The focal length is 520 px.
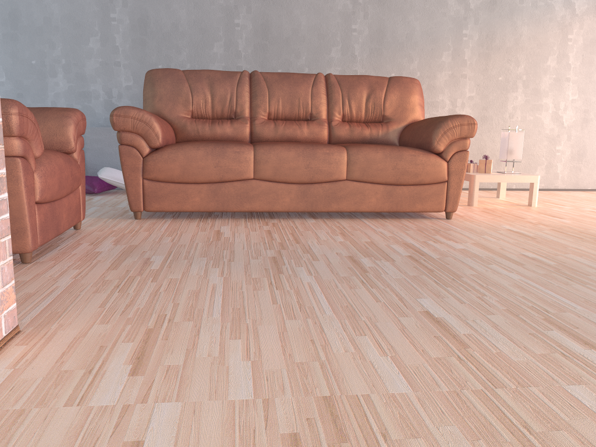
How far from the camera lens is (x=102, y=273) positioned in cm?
189

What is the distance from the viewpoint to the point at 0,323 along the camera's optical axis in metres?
1.24

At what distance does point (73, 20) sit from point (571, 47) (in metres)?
4.56

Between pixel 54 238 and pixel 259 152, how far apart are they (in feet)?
3.93

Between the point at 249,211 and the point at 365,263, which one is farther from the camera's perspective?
the point at 249,211

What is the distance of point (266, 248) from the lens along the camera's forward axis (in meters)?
2.35

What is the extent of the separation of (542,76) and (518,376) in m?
4.59

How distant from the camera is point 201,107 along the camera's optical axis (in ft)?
11.9

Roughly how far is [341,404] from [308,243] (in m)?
1.49

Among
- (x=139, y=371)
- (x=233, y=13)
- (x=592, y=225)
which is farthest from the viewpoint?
(x=233, y=13)

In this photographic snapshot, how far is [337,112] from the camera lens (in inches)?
147

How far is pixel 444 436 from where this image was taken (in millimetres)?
916

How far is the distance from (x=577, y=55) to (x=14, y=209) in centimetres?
507

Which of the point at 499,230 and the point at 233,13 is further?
the point at 233,13

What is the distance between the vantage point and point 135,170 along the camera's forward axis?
2.96 m

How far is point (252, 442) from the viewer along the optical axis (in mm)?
885

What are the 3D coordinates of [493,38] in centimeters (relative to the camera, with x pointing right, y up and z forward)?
(183, 173, 483)

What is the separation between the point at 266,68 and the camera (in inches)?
182

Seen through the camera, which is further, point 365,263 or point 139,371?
point 365,263

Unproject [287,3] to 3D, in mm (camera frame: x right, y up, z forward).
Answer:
(-90, 1941, 4560)

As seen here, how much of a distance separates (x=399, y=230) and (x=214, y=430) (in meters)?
2.11

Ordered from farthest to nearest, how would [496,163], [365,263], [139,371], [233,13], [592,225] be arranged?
[496,163] > [233,13] > [592,225] > [365,263] > [139,371]

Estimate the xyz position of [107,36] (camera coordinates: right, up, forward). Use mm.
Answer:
(-1630, 1605, 4428)
